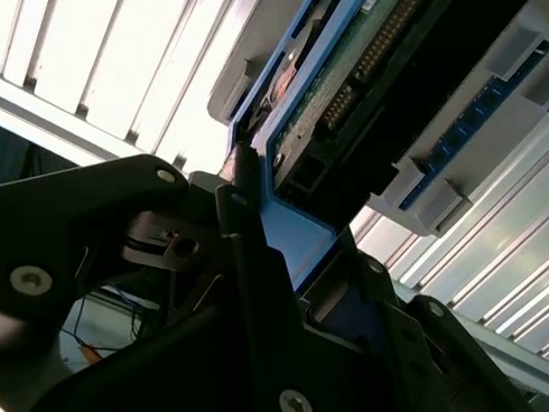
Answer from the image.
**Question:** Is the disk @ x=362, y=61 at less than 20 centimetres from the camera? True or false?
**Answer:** True.

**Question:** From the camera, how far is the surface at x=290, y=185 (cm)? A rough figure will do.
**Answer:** 13 centimetres.

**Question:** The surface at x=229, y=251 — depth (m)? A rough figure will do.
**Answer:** 0.10 metres.

